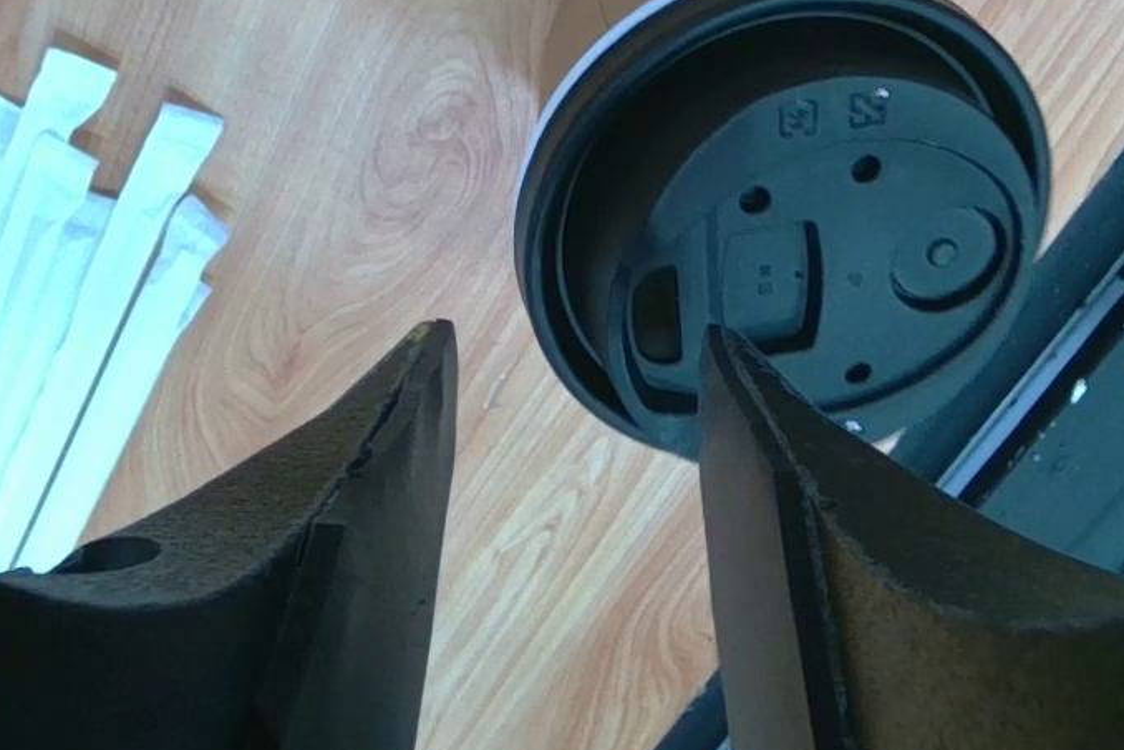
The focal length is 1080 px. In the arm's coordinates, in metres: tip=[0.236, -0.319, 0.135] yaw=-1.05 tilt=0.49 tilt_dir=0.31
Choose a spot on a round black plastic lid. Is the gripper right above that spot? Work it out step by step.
Round black plastic lid: pixel (791, 231)
Where the gripper would land: (566, 288)
Error right in the image ~ 0.033 m
Error up in the image ~ 0.011 m
Image right, in the arm's axes = (cos(yaw), sin(yaw)) = (cos(-1.05), sin(-1.05)) = (0.498, -0.867)
Image up, in the arm's axes = (-sin(yaw), cos(yaw)) = (0.867, 0.498)
Move = error right * image right + error up * image up = 0.033 * (0.498, -0.867) + 0.011 * (0.867, 0.498) = (0.026, -0.023) m
Goal = tip + move = (0.236, -0.319) + (0.026, -0.023) = (0.262, -0.342) m
Length of the move = sqrt(0.026**2 + (-0.023)**2) = 0.035 m
Lined up (within 0.02 m)? 0.035 >= 0.02, so no
